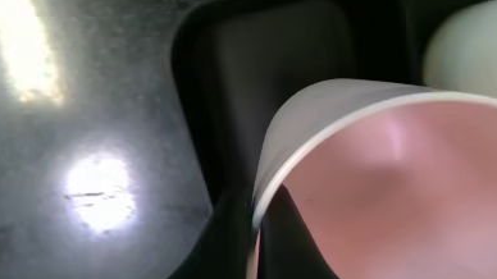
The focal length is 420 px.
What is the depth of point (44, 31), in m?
0.18
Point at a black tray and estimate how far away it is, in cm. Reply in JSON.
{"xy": [309, 31], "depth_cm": 19.7}
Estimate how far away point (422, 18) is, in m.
0.20
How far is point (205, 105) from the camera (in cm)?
19.4
